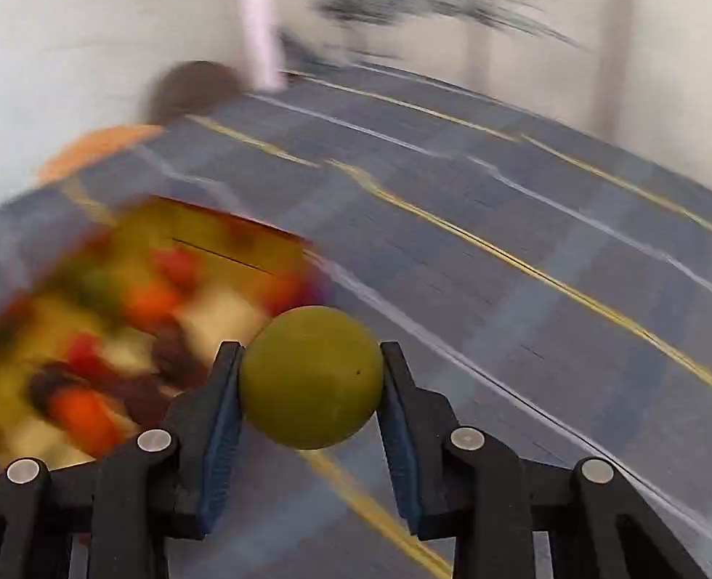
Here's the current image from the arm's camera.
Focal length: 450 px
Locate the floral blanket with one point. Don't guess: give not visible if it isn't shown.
not visible
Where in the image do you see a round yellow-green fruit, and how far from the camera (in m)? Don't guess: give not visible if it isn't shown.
310,377, 0.097m
